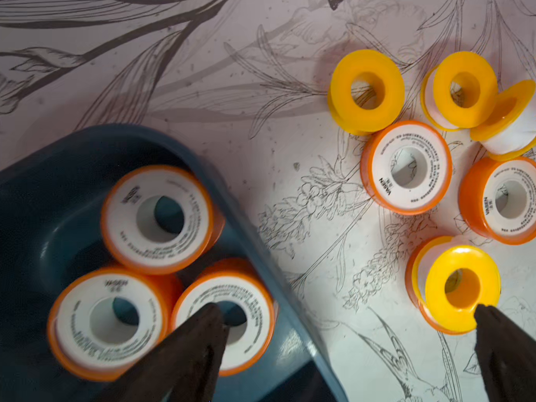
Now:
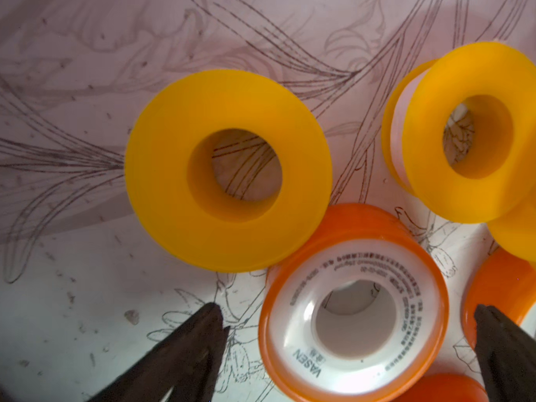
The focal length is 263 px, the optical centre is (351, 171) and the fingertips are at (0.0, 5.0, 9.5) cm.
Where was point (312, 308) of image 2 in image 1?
[390, 158]
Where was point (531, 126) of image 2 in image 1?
[488, 88]
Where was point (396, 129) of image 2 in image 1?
[428, 88]
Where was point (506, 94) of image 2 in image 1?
[475, 72]
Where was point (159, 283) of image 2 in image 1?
[312, 151]
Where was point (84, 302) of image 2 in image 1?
[277, 154]
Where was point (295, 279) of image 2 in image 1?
[384, 141]
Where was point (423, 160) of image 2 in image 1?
[441, 96]
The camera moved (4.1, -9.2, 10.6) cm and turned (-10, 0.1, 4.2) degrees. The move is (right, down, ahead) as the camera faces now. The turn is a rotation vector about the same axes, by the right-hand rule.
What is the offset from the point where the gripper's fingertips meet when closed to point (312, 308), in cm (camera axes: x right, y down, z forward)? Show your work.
Same point in image 1: (390, 158)
Lens distortion: small
Without the rotation = (390, 158) rotated by (10, -0.1, -4.2) degrees = (388, 108)
Disparity in y = 108 − 308 = -200 px
Pixels from centre = 108 − 171 = -63 px
Depth = (focal length × move down − pixels from centre × move ahead) / disparity = (263 × (-9.2) − (-63) × 10.6) / (-200) = (-2419.6 − (-667.8)) / (-200) = -1751.8 / (-200) = 8.8 cm
Right of the camera ≈ -1.3 cm
Down from the camera ≈ 4.3 cm
Offset = (right, down, depth) − fingertips = (-1.3, 4.3, 8.8) − (0.0, 5.0, 9.5) = (-1.3, -0.7, -0.7) cm
Between the fingers? maybe
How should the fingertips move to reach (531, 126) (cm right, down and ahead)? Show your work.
Same point in image 1: (488, 88)
Lens distortion: small, but non-square pixels can throw off triangulation
Depth ≈ 9.0 cm
Right of the camera = (x − centre x) × depth / focal length = (531 − 351) × 9.0 / 263 = 6.2 cm
Down from the camera = (y − centre y) × depth / focal length = (126 − 171) × 9.0 / 263 = -1.5 cm
Offset = (right, down, depth) − fingertips = (6.2, -1.5, 9.0) − (0.0, 5.0, 9.5) = (6.2, -6.5, -0.5) cm
Between the fingers? no
